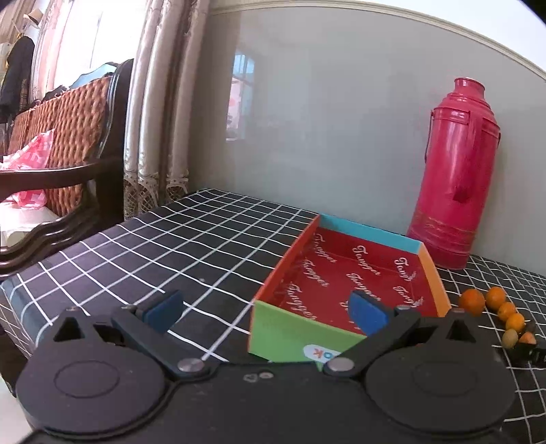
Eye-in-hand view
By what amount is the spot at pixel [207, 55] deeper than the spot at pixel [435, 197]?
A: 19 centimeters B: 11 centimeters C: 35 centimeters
A

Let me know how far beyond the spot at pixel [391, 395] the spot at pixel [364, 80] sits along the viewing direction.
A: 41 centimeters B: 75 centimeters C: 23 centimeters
A

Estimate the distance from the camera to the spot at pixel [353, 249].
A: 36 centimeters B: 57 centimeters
A

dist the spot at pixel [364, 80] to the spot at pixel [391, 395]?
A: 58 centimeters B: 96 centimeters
A

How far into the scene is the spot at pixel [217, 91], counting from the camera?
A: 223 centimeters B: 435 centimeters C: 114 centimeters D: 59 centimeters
D

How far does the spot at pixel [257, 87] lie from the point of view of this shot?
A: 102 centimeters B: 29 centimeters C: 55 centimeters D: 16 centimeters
C

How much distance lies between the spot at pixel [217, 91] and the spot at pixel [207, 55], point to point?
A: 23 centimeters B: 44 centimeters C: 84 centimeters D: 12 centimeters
D

